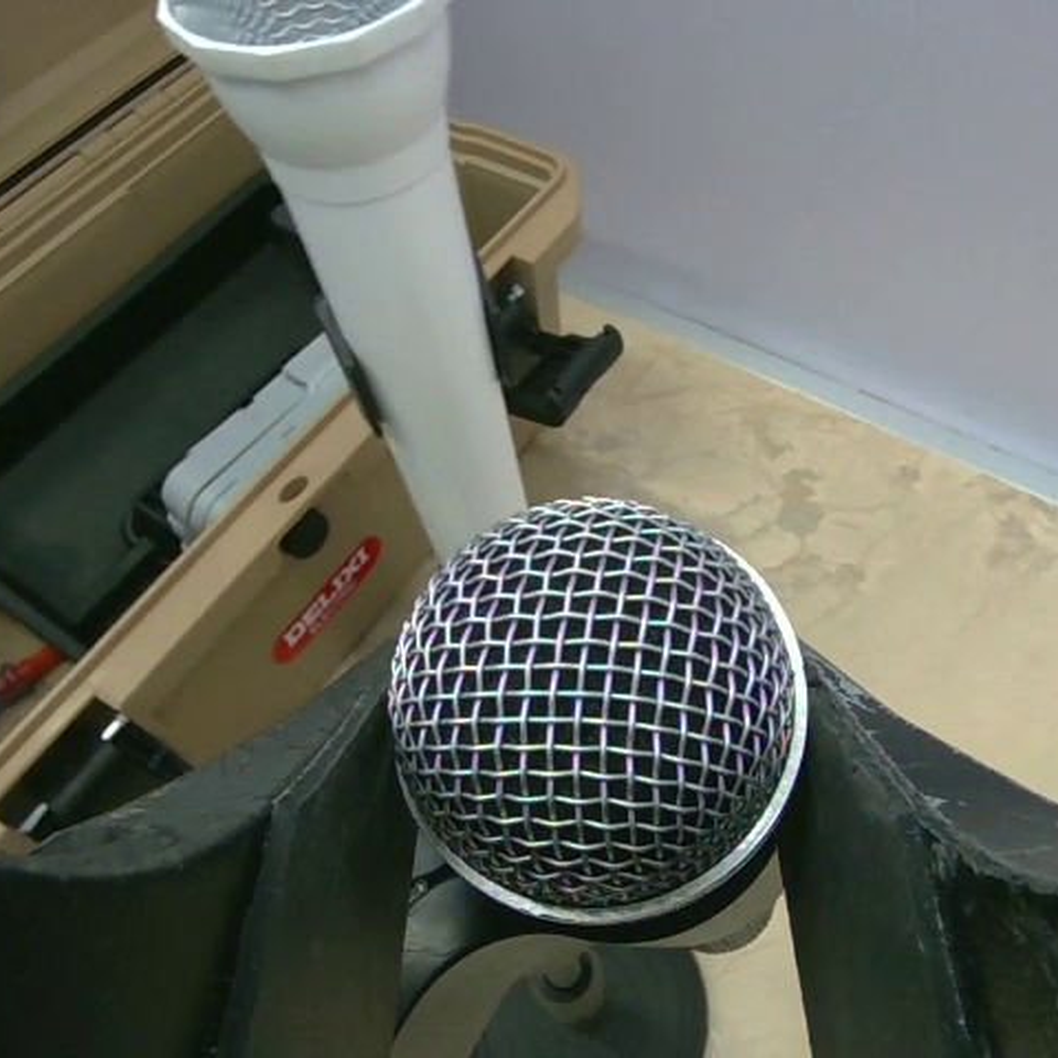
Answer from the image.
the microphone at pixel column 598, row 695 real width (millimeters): 50
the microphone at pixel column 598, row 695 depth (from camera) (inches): 4.1
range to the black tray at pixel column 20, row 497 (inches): 19.8
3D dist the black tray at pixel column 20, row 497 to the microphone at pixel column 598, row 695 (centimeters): 50.6
